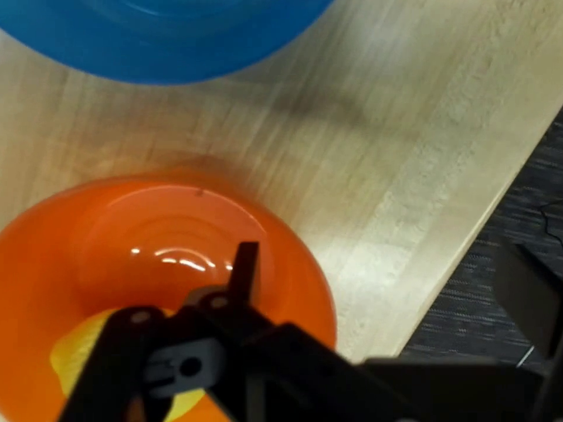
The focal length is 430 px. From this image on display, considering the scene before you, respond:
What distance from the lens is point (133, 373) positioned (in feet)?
0.29

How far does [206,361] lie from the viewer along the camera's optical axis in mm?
113

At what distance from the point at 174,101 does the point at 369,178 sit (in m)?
0.08

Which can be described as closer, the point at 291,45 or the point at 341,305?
the point at 291,45

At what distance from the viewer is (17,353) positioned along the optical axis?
0.16 m

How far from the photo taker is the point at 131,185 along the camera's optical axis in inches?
6.78

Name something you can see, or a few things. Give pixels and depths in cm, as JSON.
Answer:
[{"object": "blue bowl", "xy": [158, 53], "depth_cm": 14.2}, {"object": "wooden worktop", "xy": [369, 176], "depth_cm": 18.0}, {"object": "orange bowl", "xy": [24, 287], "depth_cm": 16.5}]

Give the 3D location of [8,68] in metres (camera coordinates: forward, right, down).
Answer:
(0.160, -0.099, -0.052)

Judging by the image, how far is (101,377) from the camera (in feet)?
0.29

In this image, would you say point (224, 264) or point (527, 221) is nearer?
point (224, 264)

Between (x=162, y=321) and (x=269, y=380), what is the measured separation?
3.3 cm

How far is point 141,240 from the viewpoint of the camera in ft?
0.60

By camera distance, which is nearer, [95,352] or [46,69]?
[95,352]

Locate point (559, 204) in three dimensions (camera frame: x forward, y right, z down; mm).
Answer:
(1318, 876, -21)

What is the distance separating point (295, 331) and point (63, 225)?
0.389ft

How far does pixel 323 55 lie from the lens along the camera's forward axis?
0.535 feet

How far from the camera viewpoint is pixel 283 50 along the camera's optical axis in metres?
0.16

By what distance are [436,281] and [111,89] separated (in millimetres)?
162
